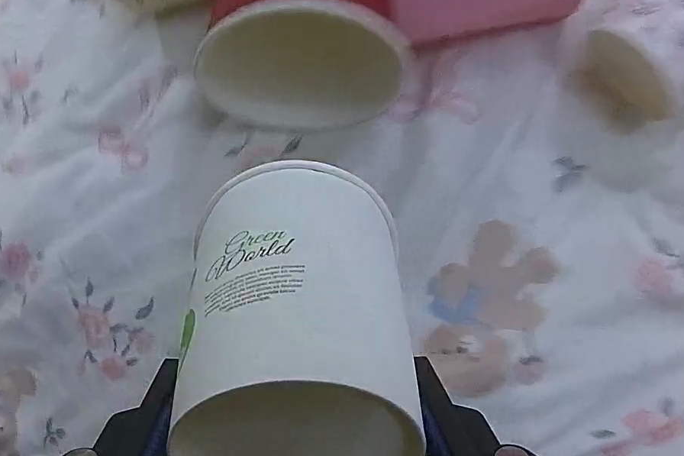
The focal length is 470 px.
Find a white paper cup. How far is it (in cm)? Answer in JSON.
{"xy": [295, 422], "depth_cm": 8.7}
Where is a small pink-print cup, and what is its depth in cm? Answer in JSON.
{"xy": [664, 32], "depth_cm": 12.8}
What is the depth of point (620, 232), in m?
0.170
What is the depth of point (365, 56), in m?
0.169
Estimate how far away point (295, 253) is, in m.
0.101
